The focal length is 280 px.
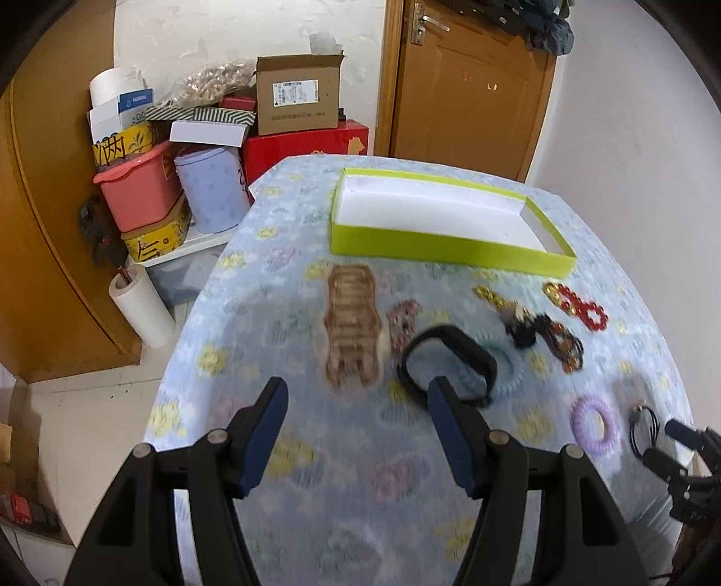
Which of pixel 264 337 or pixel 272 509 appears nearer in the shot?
pixel 272 509

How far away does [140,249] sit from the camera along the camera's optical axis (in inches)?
23.74

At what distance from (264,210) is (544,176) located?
1.553 metres

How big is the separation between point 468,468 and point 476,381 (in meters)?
0.121

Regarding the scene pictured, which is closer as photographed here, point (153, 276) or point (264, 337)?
point (264, 337)

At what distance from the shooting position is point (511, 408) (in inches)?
6.37

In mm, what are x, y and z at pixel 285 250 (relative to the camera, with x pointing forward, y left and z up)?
(259, 69, 57)

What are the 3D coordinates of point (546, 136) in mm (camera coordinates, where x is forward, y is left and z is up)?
(1004, -1023, 930)

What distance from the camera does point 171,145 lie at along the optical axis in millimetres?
547

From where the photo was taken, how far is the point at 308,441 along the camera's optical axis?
146 millimetres

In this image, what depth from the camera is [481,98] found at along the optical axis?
820 mm

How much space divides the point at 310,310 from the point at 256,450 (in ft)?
0.469

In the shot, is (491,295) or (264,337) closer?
(264,337)

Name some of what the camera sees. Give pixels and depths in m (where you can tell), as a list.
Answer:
- black band [446,363]
- wooden door [469,81]
- paper roll [142,307]: 0.614 m
- lime green box [446,247]: 0.245 m

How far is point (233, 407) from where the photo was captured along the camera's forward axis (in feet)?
0.506

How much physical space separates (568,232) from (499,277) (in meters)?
0.251

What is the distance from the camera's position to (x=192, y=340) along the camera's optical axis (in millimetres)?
184

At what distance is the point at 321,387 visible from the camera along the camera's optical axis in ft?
0.555
